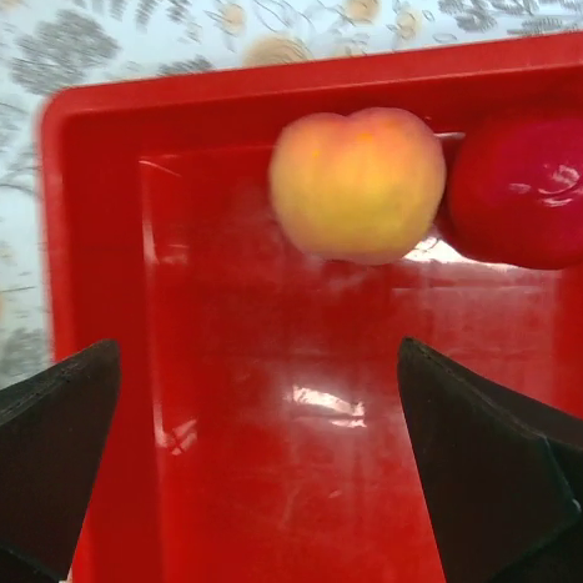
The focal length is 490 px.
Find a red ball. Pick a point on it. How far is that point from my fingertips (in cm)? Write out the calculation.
Where the fingertips would meet: at (258, 352), depth ≈ 14.9 cm
Red ball: at (546, 186), depth ≈ 19.1 cm
Forward = object depth - fingertip depth = 19.1 - 14.9 = 4.2 cm
Right of the fingertips ≈ 11.3 cm
Down from the fingertips ≈ -5.9 cm
Straight-line distance = √(forward² + right² + down²) = √(4.2² + 11.3² + (-5.9)²) = 13.4 cm
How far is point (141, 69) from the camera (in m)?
0.30
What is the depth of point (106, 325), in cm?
26.5
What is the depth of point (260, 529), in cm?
30.6
